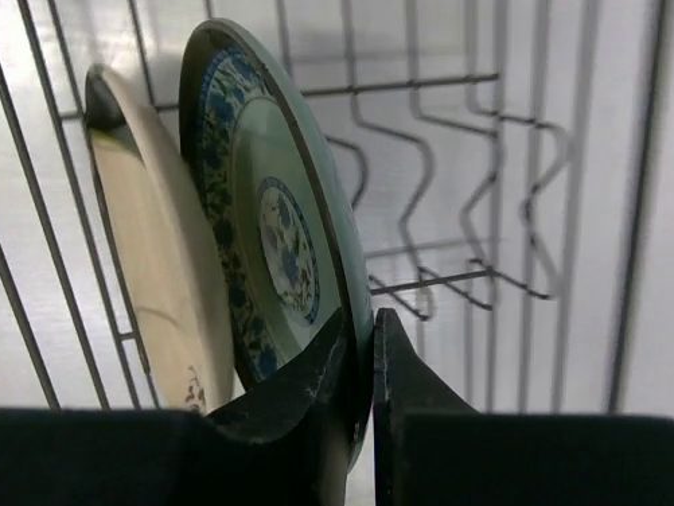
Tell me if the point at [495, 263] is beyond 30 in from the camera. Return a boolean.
false

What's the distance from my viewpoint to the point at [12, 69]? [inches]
The depth is 9.5 in.

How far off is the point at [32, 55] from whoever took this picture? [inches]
About 9.4 in.

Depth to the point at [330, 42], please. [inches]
It's 10.1 in away.

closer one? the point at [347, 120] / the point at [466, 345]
The point at [347, 120] is nearer.

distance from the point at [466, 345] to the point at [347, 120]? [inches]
Best guess: 6.5 in.

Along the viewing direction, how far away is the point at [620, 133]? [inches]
About 12.1 in.

